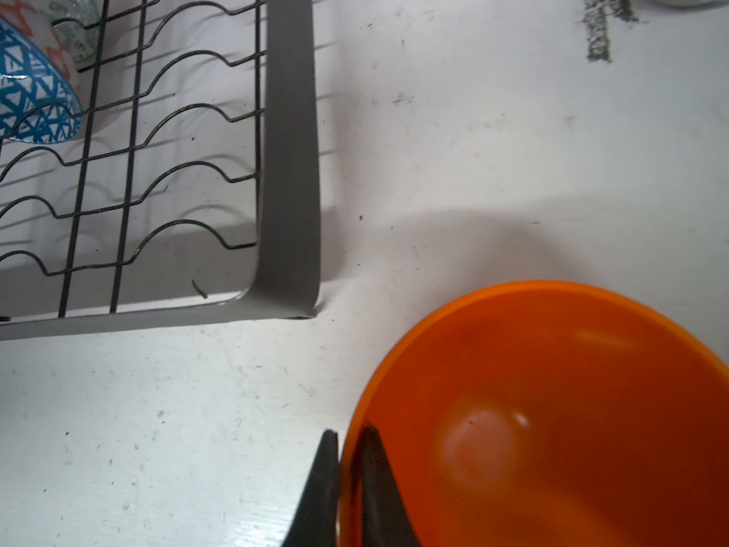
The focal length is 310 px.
Input: Is the spot at pixel <697, 108> nearer the camera than the spot at pixel <109, 502>, or is it the reverse?
A. the spot at pixel <697, 108>
B. the spot at pixel <109, 502>
Output: A.
Input: How far apart, point to point, are the spot at pixel <197, 467> and the spot at pixel <683, 123>?
A. 28.3 cm
B. 59.7 cm
C. 19.5 cm
D. 41.1 cm
Output: A.
Input: i need the depth for the spot at pixel <197, 467>
A. 16.2 cm
B. 7.4 cm
Output: A.
Input: For this image, is the camera closer to the spot at pixel <61, 353> or not, when compared with the spot at pixel <189, 449>?
A. No
B. Yes
Output: A.
Input: How far does the camera sit from the spot at pixel <351, 167>?
A. 17.3 cm
B. 8.2 cm
C. 11.9 cm
D. 25.2 cm
Output: A.
Input: Work out how far the spot at pixel <683, 123> is from the camera's viewpoint.
A. 9.9 cm
B. 14.4 cm
C. 20.9 cm
D. 30.5 cm
Output: B.
Input: How far are the spot at pixel <189, 449> and the spot at pixel <61, 353> from each other?
A. 32.7 cm
B. 11.7 cm
C. 7.0 cm
D. 19.6 cm
Output: B.
